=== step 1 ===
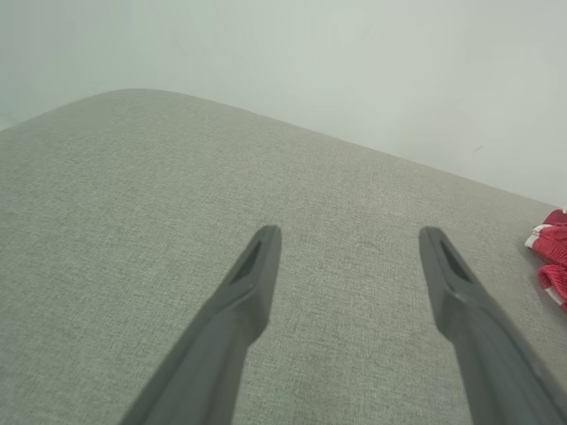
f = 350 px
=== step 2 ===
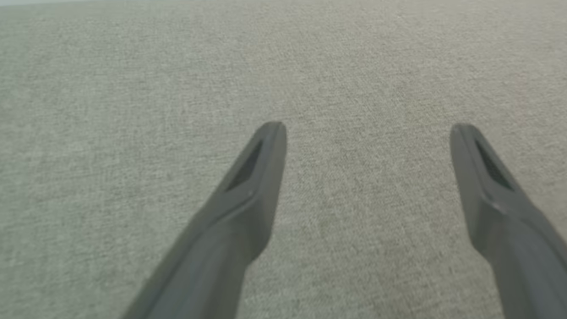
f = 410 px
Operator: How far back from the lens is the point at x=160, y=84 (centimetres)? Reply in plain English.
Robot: In camera coordinates, the point at x=160, y=84 has a depth of 20.9cm.
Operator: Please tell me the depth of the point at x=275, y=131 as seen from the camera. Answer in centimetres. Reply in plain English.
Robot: The distance between the camera and the point at x=275, y=131 comes out to 10.2cm.
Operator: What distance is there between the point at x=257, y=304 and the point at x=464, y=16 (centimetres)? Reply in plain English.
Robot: Measured in 3D, the distance from the point at x=257, y=304 to the point at x=464, y=16 is 26.7cm.
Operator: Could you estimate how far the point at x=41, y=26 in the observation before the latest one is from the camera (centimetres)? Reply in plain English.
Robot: The depth of the point at x=41, y=26 in the observation before the latest one is 70.0cm.
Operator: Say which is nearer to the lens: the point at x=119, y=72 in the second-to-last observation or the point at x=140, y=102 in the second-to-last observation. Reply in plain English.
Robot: From the camera's viewpoint, the closer of the point at x=119, y=72 in the second-to-last observation and the point at x=140, y=102 in the second-to-last observation is the point at x=140, y=102 in the second-to-last observation.
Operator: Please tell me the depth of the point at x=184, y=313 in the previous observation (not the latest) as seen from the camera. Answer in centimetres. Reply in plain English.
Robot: The point at x=184, y=313 in the previous observation (not the latest) sits 21.0cm from the camera.
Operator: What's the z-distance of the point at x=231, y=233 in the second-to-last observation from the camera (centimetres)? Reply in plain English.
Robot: From the lens, the point at x=231, y=233 in the second-to-last observation is about 26.5cm away.
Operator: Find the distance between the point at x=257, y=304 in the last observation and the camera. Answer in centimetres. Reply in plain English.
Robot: The point at x=257, y=304 in the last observation sits 13.0cm from the camera.
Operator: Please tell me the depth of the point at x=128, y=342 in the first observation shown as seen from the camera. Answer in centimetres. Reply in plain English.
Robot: In camera coordinates, the point at x=128, y=342 in the first observation shown has a depth of 19.4cm.
